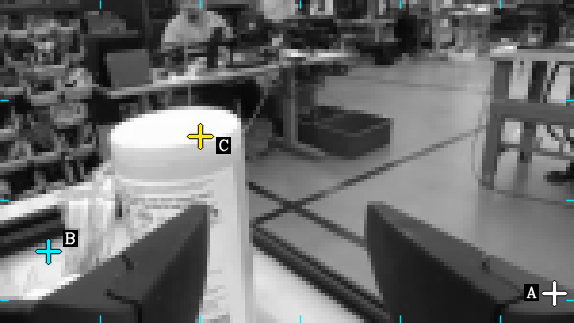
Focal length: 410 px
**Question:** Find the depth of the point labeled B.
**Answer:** Approximately 52.9 centimeters

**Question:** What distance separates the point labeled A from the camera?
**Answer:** Approximately 6.6 centimeters

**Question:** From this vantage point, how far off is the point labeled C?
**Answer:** Approximately 28.8 centimeters

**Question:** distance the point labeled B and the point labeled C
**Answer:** Approximately 38.6 centimeters

